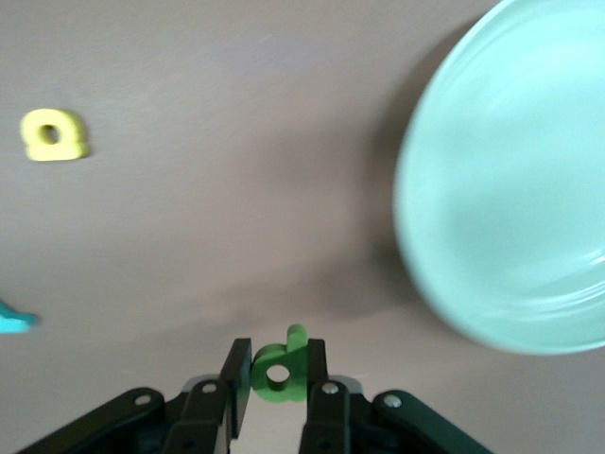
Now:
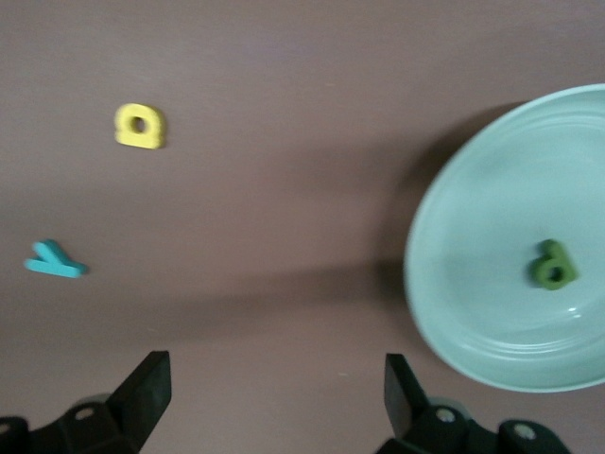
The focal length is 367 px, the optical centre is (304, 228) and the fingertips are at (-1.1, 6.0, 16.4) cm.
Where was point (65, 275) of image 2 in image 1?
[12, 331]
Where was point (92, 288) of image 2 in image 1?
[51, 338]
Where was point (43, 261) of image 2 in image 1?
out of view
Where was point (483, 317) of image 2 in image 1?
[507, 275]
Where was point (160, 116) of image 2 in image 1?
[74, 119]
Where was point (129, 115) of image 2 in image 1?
[37, 125]
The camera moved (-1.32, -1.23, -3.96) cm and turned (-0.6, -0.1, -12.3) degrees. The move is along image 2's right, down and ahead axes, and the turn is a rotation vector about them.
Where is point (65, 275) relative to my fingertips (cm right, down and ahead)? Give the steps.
Match in image 1: (12, 331)
Lens distortion: small
Corrected for the turn = (12, 331) rotated by (0.6, 0.1, 12.3) degrees = (-1, 263)
Shift in x = -1 - 65 = -66 px
Pixels from centre = -1 - 304 = -305 px
Depth = (focal length · move right - pixels from centre · move ahead) / shift = (367 · (-1.32) - (-305) · (-3.96)) / (-66) = (-484.44 - 1207.8) / (-66) = -1692.24 / (-66) = 25.6 cm
Right of the camera ≈ -16.9 cm
Down from the camera ≈ 3.3 cm
From the fingertips = (right, down, depth) - fingertips = (-16.9, 3.3, 25.6) - (-1.1, 6.0, 16.4) = (-15.8, -2.7, 9.2) cm
Would closing now pinch that exact spot? no
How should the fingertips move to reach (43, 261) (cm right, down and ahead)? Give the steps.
Match in image 1: out of view, so can't triangulate
Estimated depth ≈ 24.7 cm
Right of the camera ≈ -17.9 cm
Down from the camera ≈ 2.3 cm
From the fingertips = (right, down, depth) - fingertips = (-17.9, 2.3, 24.7) - (-1.1, 6.0, 16.4) = (-16.8, -3.7, 8.3) cm
Would closing now pinch that exact spot? no
